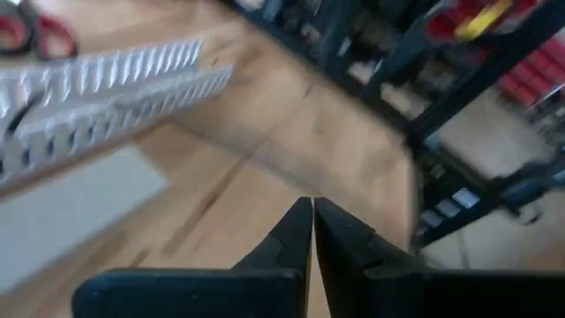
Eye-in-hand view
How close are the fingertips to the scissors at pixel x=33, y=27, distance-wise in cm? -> 32.5 cm
